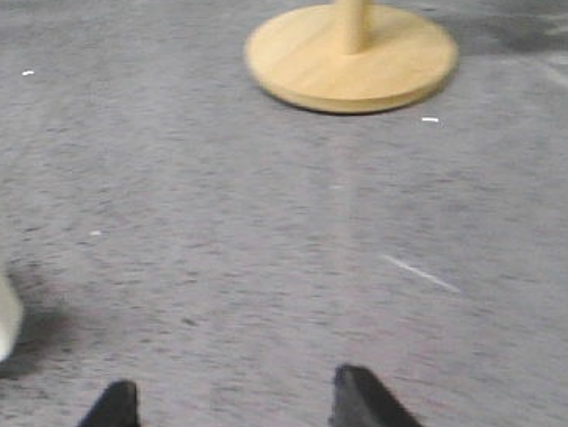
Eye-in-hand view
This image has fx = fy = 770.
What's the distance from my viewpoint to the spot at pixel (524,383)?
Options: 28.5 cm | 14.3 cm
28.5 cm

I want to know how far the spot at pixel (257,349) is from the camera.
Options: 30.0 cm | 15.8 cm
30.0 cm

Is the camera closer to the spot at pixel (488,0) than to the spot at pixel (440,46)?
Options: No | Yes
No

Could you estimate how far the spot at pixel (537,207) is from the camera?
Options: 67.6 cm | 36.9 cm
36.9 cm

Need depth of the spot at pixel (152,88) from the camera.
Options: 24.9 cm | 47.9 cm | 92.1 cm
47.9 cm

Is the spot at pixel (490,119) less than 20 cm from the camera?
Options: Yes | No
No

